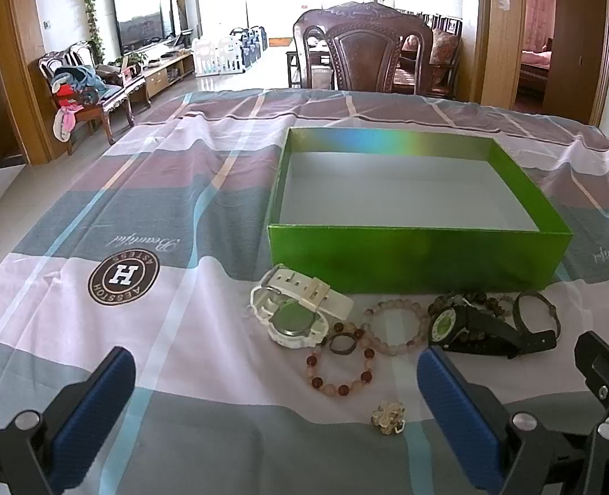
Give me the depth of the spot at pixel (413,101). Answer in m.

0.734 m

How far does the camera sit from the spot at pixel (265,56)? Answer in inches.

189.2 in

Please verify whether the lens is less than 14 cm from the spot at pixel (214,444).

No

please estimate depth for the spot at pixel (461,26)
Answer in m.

2.004 m

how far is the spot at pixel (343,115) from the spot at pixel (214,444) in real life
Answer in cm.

61.0 cm

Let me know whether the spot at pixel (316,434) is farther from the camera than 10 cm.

Yes

